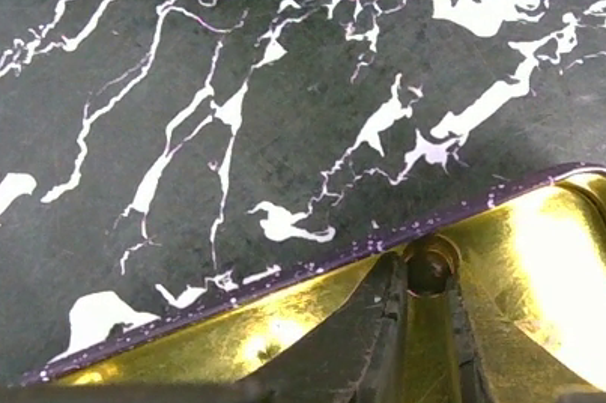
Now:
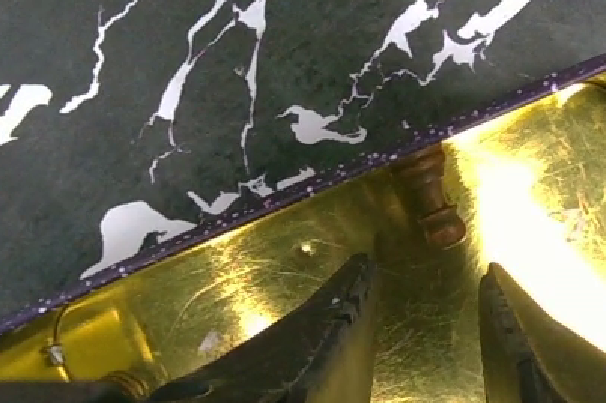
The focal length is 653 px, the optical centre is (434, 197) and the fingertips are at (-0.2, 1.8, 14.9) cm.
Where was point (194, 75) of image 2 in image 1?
[170, 169]
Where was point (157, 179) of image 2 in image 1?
[127, 270]
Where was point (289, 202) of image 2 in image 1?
[255, 297]
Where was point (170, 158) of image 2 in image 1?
[141, 250]
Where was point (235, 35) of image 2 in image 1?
[211, 131]
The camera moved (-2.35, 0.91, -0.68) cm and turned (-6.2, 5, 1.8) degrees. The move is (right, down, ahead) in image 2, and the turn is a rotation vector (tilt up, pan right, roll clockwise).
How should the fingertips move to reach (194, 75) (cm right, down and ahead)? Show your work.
Same point in image 1: (170, 169)
Lens distortion: small
Without the rotation = (170, 169) rotated by (6.2, -5, -1.8) degrees = (96, 105)
Shift in x = 96 - 194 = -98 px
Pixels from centre = 96 - 434 = -338 px
Depth = (focal length * move right - pixels from centre * move ahead) / shift = (653 * (-2.35) - (-338) * (-0.68)) / (-98) = (-1534.55 - 229.84) / (-98) = -1764.39 / (-98) = 18.0 cm
Right of the camera = (x - centre x) * depth / focal length = (194 - 434) * 18.0 / 653 = -6.6 cm
Down from the camera = (y - centre y) * depth / focal length = (75 - 197) * 18.0 / 653 = -3.4 cm
Offset = (right, down, depth) - fingertips = (-6.6, -3.4, 18.0) - (-0.2, 1.8, 14.9) = (-6.4, -5.2, 3.1) cm
Between the fingers? no
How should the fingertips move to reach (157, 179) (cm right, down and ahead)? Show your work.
Same point in image 1: (127, 270)
Lens distortion: small
Without the rotation = (127, 270) rotated by (6.2, -5, -1.8) degrees = (58, 212)
Shift in x = 58 - 157 = -99 px
Pixels from centre = 58 - 434 = -376 px
Depth = (focal length * move right - pixels from centre * move ahead) / shift = (653 * (-2.35) - (-376) * (-0.68)) / (-99) = (-1534.55 - 255.68) / (-99) = -1790.23 / (-99) = 18.1 cm
Right of the camera = (x - centre x) * depth / focal length = (157 - 434) * 18.1 / 653 = -7.7 cm
Down from the camera = (y - centre y) * depth / focal length = (179 - 197) * 18.1 / 653 = -0.5 cm
Offset = (right, down, depth) - fingertips = (-7.7, -0.5, 18.1) - (-0.2, 1.8, 14.9) = (-7.5, -2.3, 3.2) cm
Between the fingers? no
